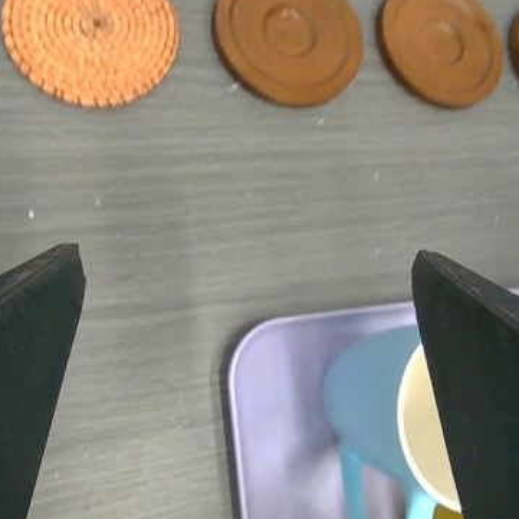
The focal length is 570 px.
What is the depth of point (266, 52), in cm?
37.8
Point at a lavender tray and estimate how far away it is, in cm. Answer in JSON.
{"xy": [288, 473], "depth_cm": 31.8}
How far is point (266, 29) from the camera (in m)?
0.387
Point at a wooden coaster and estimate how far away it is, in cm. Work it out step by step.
Position in the image: (89, 26)
Endpoints: (2, 28), (177, 28)
Apparent size = 177 - 2 = 175 px
True size ~ 10.5 cm
Depth = focal length * true size / apparent size = 570 * 10.5 / 175 = 34.2 cm
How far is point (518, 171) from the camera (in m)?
0.434
